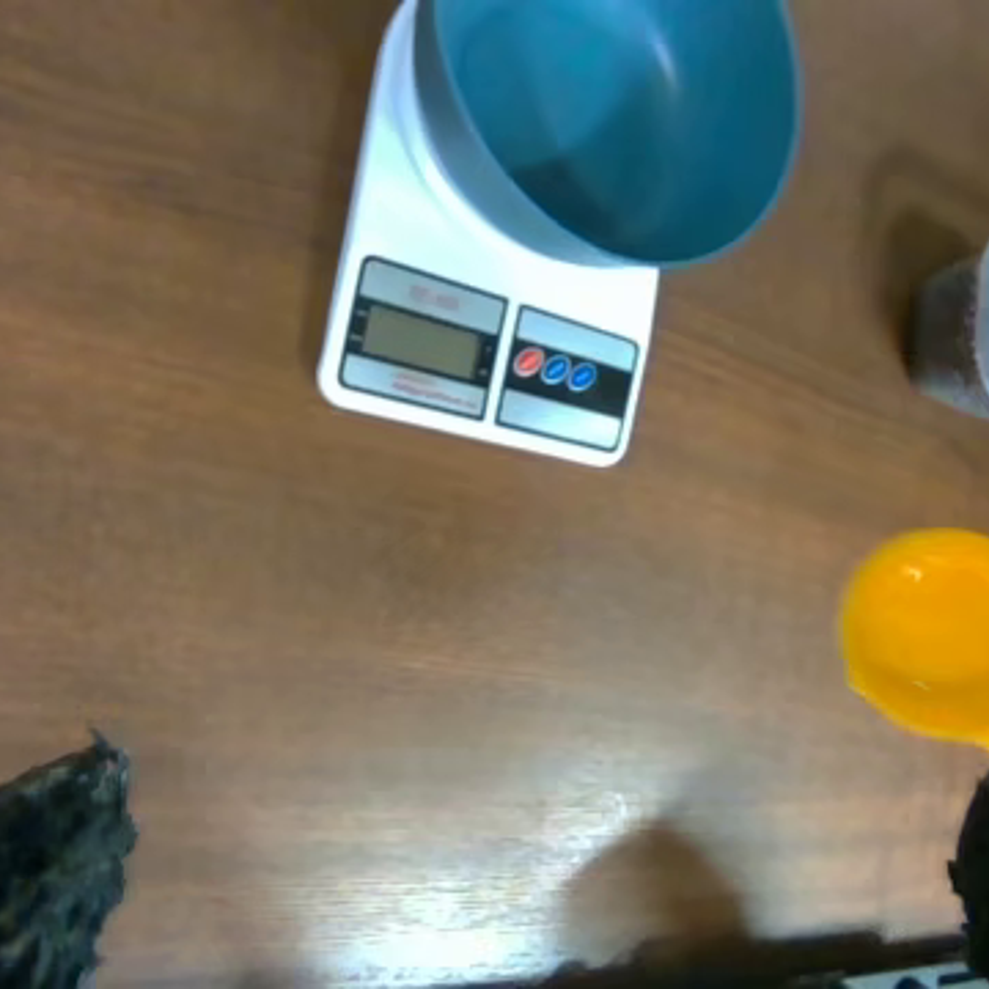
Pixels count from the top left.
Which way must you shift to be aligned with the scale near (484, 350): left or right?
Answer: left
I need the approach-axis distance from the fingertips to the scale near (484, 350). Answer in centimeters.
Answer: 31.4 centimeters
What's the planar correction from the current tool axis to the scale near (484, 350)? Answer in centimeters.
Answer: left 3.3 centimeters, then down 4.4 centimeters
